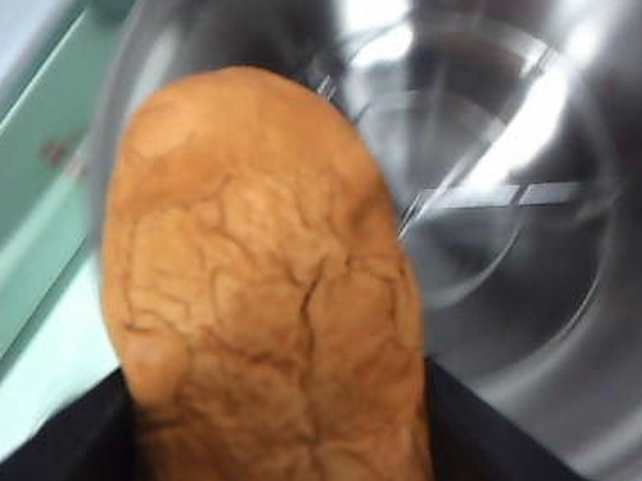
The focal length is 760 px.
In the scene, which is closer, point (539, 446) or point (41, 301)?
point (539, 446)

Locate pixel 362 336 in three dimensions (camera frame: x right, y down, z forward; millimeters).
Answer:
(6, 14, 109)

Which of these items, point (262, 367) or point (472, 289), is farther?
point (472, 289)

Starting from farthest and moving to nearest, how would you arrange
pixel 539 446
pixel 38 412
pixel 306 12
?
pixel 38 412
pixel 306 12
pixel 539 446

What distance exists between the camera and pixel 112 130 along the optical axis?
0.582ft

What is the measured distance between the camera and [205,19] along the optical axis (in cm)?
19.0

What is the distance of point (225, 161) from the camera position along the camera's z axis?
4.56 inches

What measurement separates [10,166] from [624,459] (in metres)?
0.183

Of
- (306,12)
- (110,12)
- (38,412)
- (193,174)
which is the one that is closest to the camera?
(193,174)

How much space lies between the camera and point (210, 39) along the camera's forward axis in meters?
0.193

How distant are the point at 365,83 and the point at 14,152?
4.30 inches

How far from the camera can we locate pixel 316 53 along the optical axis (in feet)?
0.690

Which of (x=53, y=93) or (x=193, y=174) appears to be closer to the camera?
(x=193, y=174)

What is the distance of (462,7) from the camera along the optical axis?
204mm

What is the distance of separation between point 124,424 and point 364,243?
0.140 feet

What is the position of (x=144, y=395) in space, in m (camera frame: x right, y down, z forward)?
(-0.025, 0.022, 0.109)

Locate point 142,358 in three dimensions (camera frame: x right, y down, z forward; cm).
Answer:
(-2.6, 1.7, 10.9)

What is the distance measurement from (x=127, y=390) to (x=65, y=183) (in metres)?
0.141

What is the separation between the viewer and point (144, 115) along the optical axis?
12.3 cm

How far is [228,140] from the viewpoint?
11.7cm

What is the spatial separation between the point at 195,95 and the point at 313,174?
24 mm

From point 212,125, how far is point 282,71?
9.4 centimetres

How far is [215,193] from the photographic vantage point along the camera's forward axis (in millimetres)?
114
